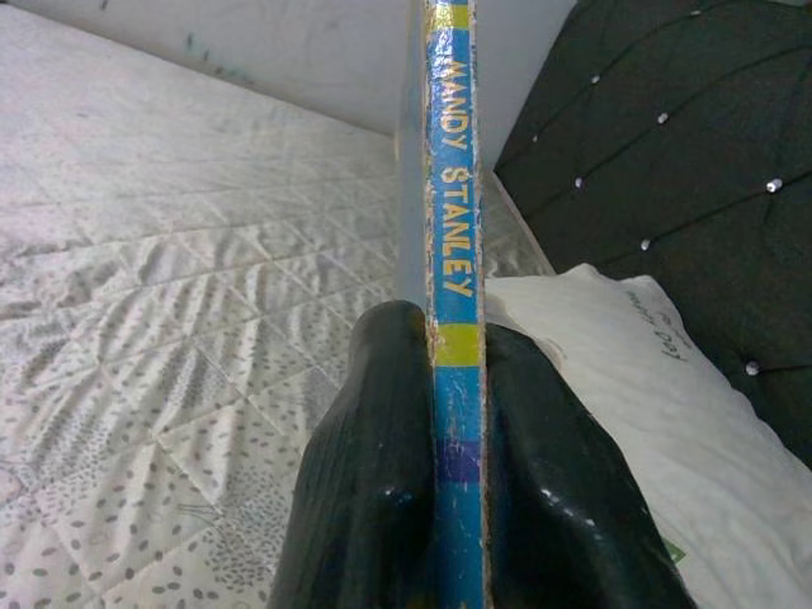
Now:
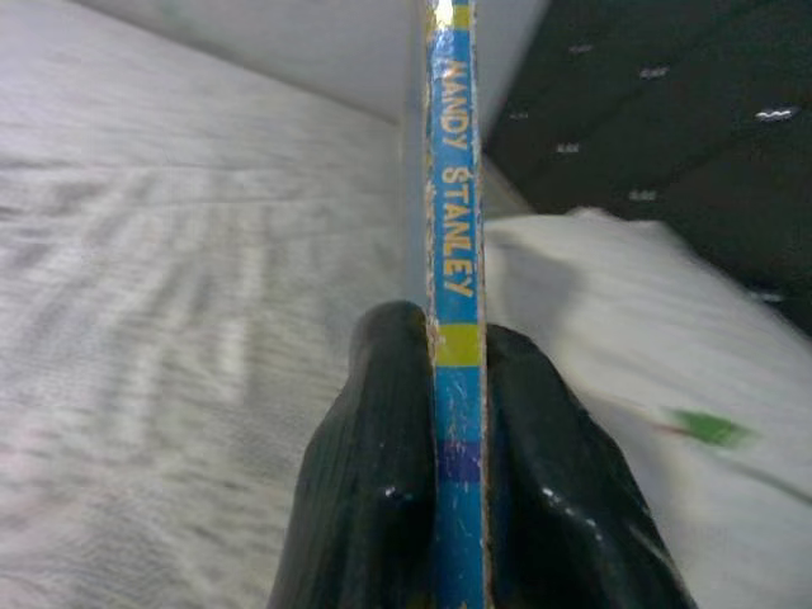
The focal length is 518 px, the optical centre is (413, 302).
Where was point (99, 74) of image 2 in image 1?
[117, 125]
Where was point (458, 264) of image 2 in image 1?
moved
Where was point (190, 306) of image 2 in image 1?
[184, 397]
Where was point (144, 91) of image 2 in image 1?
[158, 141]
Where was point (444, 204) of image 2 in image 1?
moved
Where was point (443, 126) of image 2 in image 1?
moved
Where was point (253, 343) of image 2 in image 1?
[238, 433]
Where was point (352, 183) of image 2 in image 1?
[353, 228]
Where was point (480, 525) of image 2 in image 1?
on the gripper
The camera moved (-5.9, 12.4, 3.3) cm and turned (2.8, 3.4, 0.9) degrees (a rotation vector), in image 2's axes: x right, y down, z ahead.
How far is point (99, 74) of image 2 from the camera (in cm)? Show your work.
Match in image 1: (117, 125)
Lens distortion: small
Corrected for the turn = (117, 125) rotated by (-2.8, -3.4, -0.9) degrees = (77, 152)
Shift in y = 152 − 74 = 78 px
Pixels from centre = 152 − 302 = -150 px
Depth = (focal length × move down − pixels from centre × move ahead) ÷ shift = (518 × 12.4 − (-150) × 3.3) ÷ 78 = (6423.2 − (-495)) ÷ 78 = 6918.2 ÷ 78 = 88.7 cm
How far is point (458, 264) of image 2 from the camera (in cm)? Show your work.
Match in image 1: it moved, so can't triangulate
Estimated depth ≈ 7.6 cm
